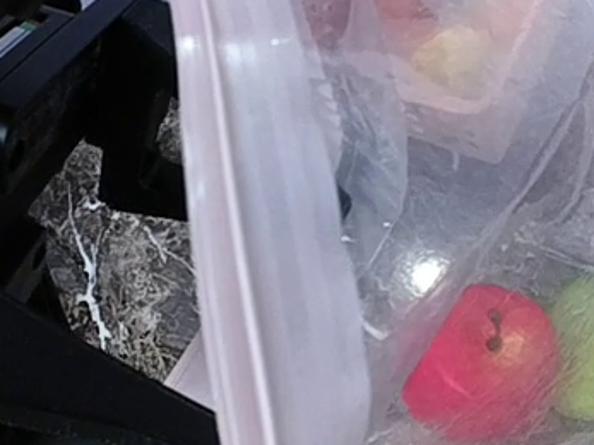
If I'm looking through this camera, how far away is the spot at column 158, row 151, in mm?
167
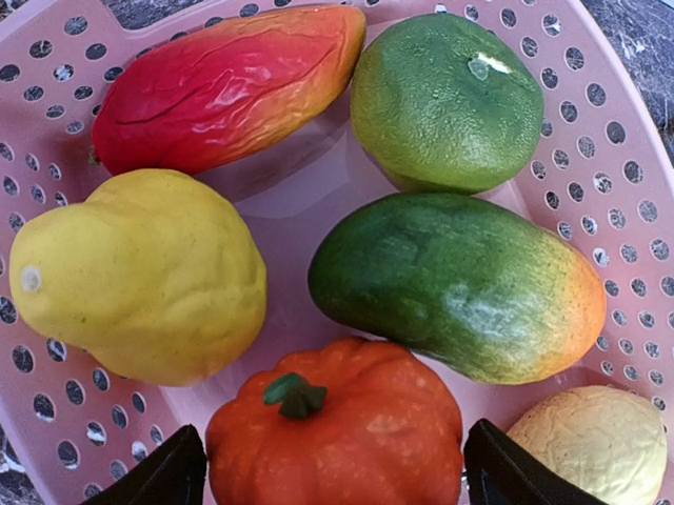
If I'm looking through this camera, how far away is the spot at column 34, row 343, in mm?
80
